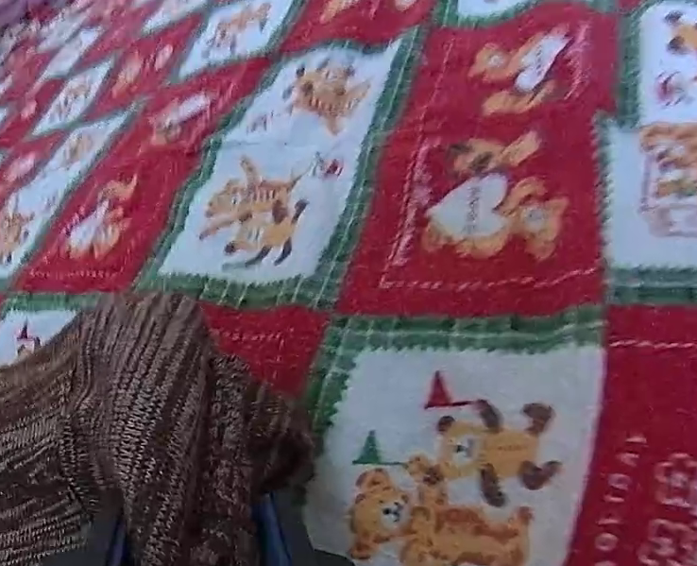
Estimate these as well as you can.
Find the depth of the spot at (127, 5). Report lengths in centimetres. Looks like 54.1 centimeters.
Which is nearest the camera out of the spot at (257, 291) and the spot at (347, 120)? the spot at (257, 291)
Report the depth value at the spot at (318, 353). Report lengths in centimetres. Roughly 17.0 centimeters.
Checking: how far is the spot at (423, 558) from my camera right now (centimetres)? About 12.2 centimeters.
